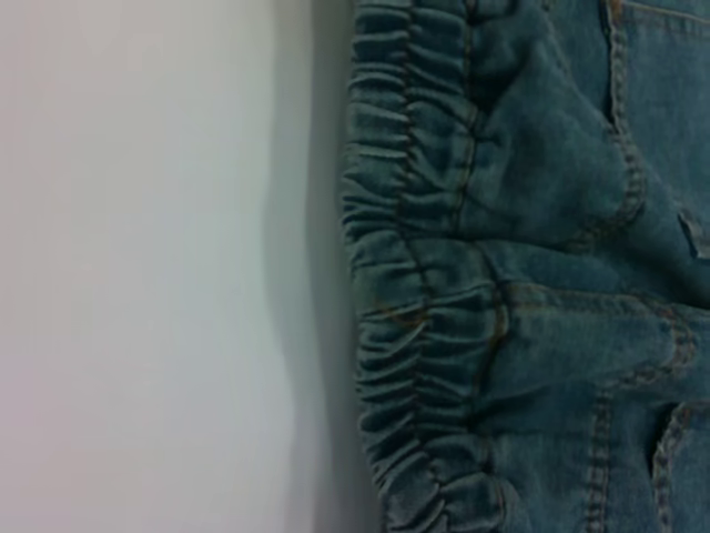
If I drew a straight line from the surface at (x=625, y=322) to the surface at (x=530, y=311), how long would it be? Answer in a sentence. A straight line from the surface at (x=625, y=322) to the surface at (x=530, y=311) would be 4 cm long.
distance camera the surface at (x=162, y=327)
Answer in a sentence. The picture puts the surface at (x=162, y=327) at a depth of 17 cm.
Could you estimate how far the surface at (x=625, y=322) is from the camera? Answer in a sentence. The camera sees the surface at (x=625, y=322) at a depth of 22 cm.
